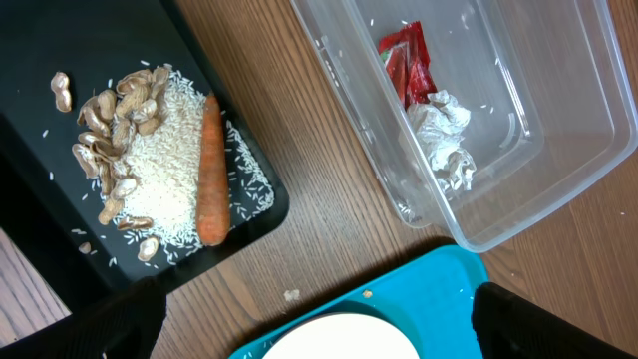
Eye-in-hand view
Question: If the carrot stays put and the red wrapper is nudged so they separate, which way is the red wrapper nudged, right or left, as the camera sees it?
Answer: Right

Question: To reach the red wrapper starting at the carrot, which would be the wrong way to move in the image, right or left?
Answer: Left

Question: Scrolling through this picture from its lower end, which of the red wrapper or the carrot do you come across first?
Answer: The carrot

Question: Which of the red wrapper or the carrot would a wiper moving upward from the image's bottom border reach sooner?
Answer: The carrot

